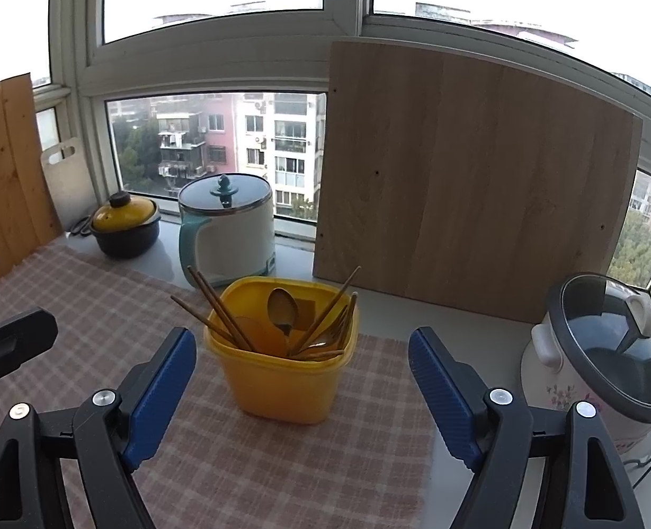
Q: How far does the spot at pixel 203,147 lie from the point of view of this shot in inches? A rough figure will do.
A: 27
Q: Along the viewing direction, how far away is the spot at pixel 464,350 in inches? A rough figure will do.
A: 18
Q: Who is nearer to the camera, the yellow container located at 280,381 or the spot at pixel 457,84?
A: yellow container located at 280,381
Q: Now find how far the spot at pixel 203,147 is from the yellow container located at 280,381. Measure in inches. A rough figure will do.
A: 24
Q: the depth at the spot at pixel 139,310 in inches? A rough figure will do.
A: 19
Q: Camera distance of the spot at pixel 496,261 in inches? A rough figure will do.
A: 19
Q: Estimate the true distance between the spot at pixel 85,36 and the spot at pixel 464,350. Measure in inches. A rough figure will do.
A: 42
